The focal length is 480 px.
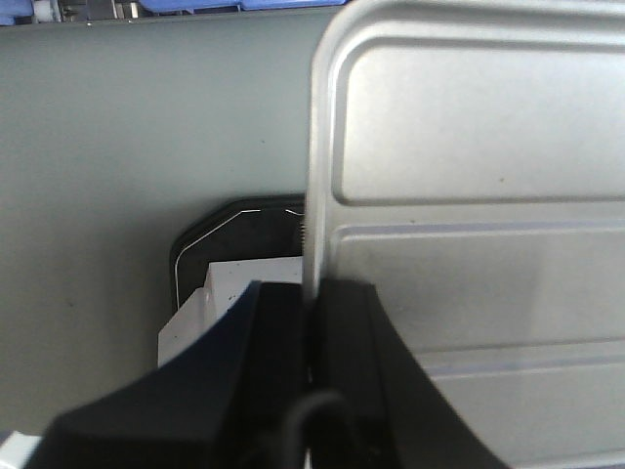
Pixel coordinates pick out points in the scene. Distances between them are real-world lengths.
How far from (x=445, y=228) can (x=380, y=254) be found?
0.018m

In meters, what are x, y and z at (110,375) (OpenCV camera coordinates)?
(-0.420, 0.358, 1.073)

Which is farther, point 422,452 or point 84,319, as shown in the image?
point 84,319

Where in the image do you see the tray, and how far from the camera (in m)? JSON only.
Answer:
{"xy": [469, 195], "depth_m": 0.122}

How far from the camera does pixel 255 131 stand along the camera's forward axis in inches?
36.06

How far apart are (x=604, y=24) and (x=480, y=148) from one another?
0.142ft

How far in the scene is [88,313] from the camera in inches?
40.11

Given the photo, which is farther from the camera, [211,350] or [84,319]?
[84,319]

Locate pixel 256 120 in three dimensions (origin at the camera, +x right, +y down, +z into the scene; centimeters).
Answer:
(-8.5, -17.6, 91.6)

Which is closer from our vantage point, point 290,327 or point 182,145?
point 290,327

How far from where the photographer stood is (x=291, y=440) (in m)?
0.075

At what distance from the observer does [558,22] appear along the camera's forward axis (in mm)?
117

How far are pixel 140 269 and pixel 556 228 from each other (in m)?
0.970

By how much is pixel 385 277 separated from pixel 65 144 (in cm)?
92.3

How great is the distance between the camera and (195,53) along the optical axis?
38.06 inches

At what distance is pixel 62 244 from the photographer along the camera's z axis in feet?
3.066

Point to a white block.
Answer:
[229,294]

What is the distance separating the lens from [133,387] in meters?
0.071

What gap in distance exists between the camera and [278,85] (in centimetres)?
99.6
